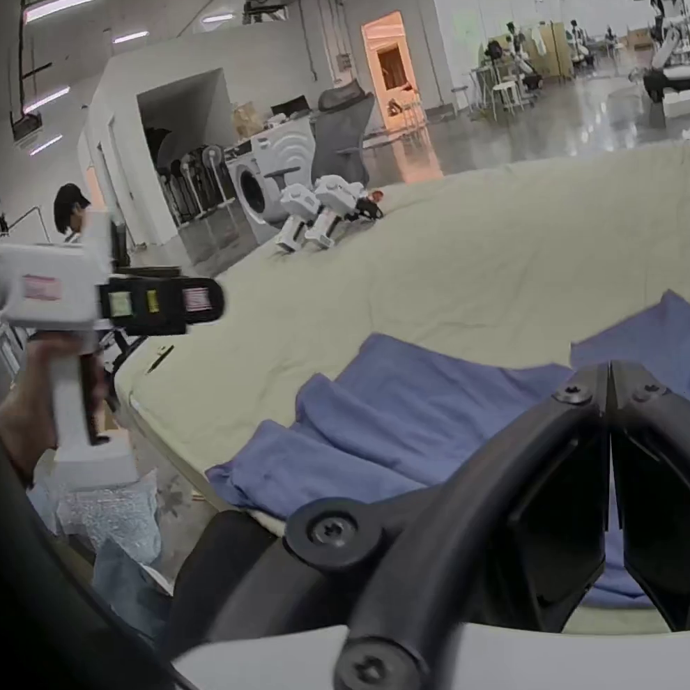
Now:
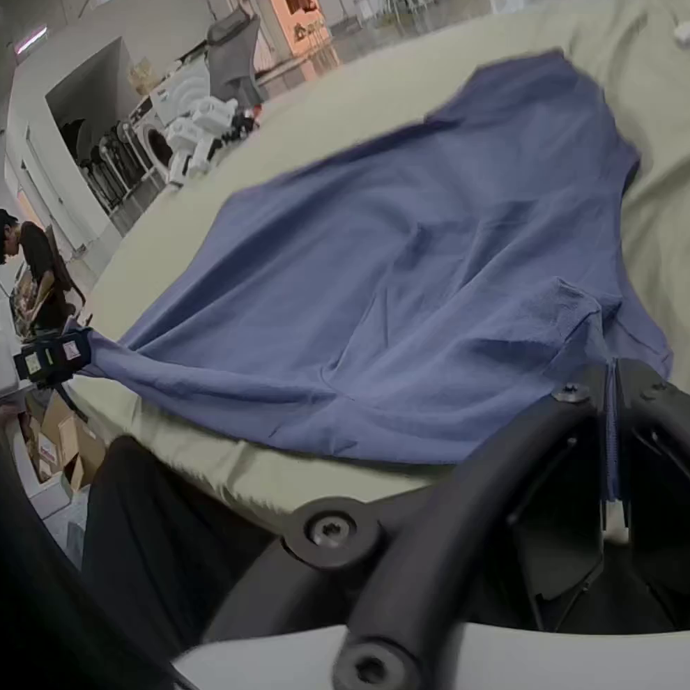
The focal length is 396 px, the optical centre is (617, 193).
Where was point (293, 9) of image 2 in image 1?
[390, 84]
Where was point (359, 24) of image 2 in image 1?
[455, 112]
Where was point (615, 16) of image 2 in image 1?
out of view
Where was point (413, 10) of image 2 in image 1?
[509, 109]
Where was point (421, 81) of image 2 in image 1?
[576, 217]
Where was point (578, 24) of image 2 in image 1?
out of view
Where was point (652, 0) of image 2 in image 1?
out of view
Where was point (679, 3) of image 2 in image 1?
out of view
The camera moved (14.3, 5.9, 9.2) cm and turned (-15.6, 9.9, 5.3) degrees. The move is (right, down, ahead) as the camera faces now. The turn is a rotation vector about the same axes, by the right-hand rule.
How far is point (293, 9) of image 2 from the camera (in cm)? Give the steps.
In image 1: (390, 84)
Lens distortion: too large to triangulate
Depth ≈ 502.4 cm
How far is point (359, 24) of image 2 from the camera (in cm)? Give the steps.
In image 1: (455, 112)
Lens distortion: too large to triangulate
Depth ≈ 544.1 cm
